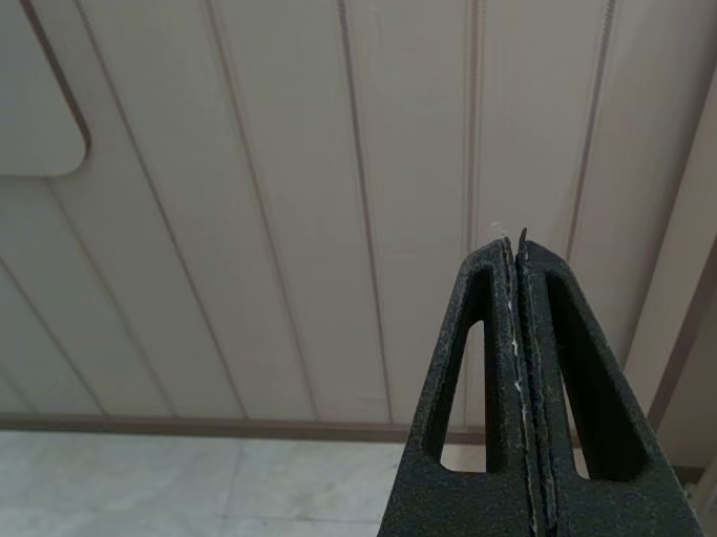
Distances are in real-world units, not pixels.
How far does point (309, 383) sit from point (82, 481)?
418mm

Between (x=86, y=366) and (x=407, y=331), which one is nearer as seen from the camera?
(x=407, y=331)

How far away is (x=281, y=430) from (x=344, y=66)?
2.254ft

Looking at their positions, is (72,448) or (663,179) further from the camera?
(72,448)

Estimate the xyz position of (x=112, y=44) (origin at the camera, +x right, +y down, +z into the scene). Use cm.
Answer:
(-22.7, -21.2, 69.9)

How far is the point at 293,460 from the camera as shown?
114.5cm

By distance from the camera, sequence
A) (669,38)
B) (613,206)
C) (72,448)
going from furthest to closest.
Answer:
(72,448) → (613,206) → (669,38)

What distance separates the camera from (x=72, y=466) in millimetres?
1196

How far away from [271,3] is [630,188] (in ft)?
1.349

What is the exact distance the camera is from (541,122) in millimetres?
685

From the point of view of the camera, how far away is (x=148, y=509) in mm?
1124

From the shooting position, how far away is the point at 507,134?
70.2 centimetres

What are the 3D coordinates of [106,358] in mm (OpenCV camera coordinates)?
(-367, 135, 1087)

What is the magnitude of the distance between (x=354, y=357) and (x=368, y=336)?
0.058m

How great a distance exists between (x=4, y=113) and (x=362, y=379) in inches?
22.37

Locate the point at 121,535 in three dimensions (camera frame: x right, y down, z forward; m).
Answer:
(-0.356, 0.411, 1.104)

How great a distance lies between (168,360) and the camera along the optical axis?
1072mm

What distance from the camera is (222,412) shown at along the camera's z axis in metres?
1.167

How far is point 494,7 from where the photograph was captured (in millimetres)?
609

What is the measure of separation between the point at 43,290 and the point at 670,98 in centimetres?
82.1

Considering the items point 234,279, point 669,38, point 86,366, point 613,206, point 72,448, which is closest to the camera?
point 669,38

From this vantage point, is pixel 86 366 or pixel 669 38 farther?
pixel 86 366

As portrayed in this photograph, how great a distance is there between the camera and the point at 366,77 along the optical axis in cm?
68.0
